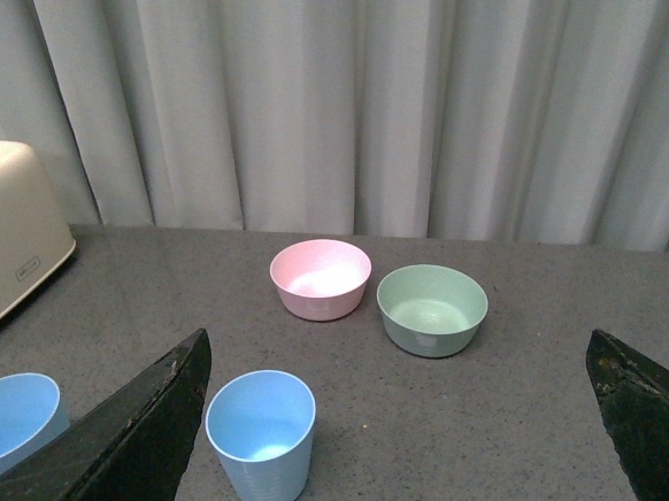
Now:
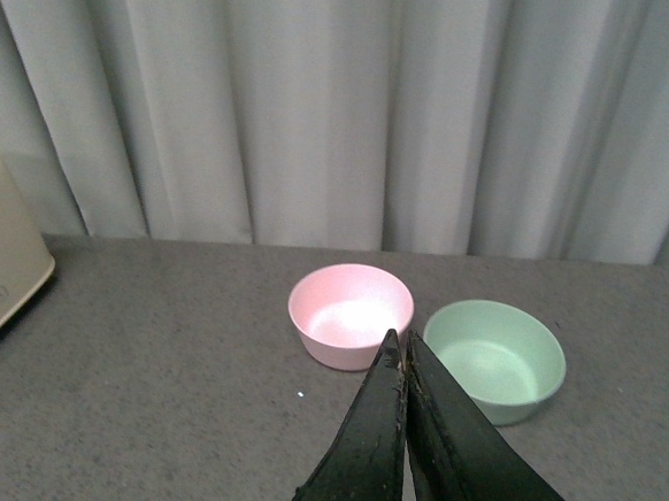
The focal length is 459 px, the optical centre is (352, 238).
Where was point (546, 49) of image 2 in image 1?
[481, 64]
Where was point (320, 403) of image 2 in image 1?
[293, 344]
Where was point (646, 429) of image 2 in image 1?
[553, 359]
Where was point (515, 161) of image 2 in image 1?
[463, 156]
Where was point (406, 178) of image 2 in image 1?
[372, 172]
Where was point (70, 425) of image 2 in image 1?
[93, 359]
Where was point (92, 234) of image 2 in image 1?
[105, 223]
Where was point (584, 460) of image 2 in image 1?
[500, 380]
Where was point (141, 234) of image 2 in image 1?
[148, 223]
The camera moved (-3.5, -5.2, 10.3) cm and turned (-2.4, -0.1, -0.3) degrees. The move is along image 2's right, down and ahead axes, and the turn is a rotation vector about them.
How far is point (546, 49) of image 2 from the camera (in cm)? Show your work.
Same point in image 1: (481, 64)
Lens distortion: small
Without the rotation = (481, 64) rotated by (2.4, 0.1, 0.3) degrees = (485, 42)
Disparity in x = 485 - 546 = -61 px
Pixels from centre = 485 - 352 = 133 px
Depth = (focal length × move right - pixels from centre × move ahead) / disparity = (459 × (-3.5) - 133 × 10.3) / (-61) = (-1606.5 - 1369.9) / (-61) = -2976.4 / (-61) = 48.8 cm
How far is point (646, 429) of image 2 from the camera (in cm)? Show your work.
Same point in image 1: (553, 359)
Lens distortion: small
Without the rotation = (553, 359) rotated by (2.4, 0.1, 0.3) degrees = (551, 340)
Disparity in x = 551 - 646 = -95 px
Pixels from centre = 551 - 352 = 199 px
Depth = (focal length × move right - pixels from centre × move ahead) / disparity = (459 × (-3.5) - 199 × 10.3) / (-95) = (-1606.5 - 2049.7) / (-95) = -3656.2 / (-95) = 38.5 cm
